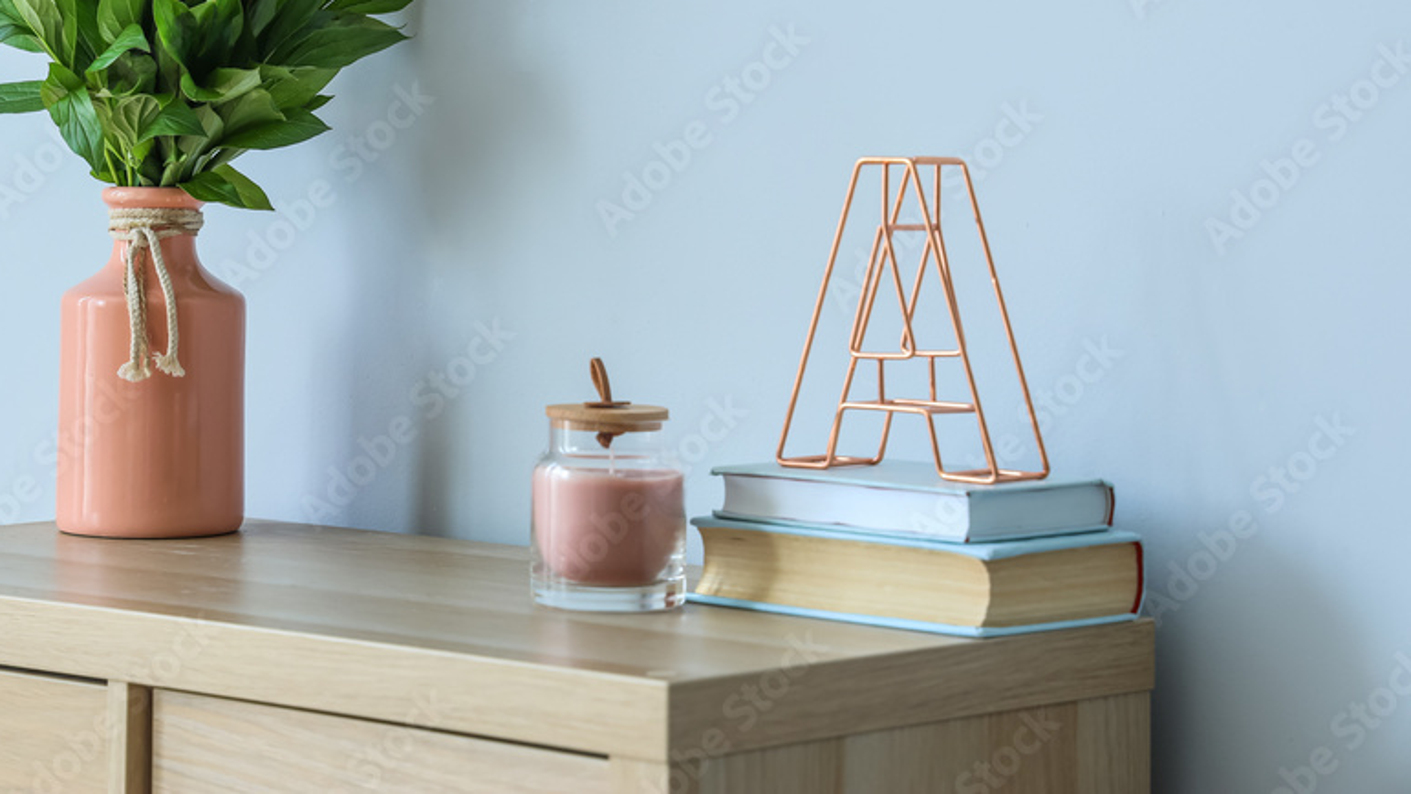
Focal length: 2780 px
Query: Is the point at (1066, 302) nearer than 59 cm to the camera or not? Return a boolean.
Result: False
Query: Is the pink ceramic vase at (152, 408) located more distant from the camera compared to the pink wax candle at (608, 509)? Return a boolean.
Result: True
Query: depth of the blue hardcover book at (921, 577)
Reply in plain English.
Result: The photo places the blue hardcover book at (921, 577) at a depth of 131 cm.
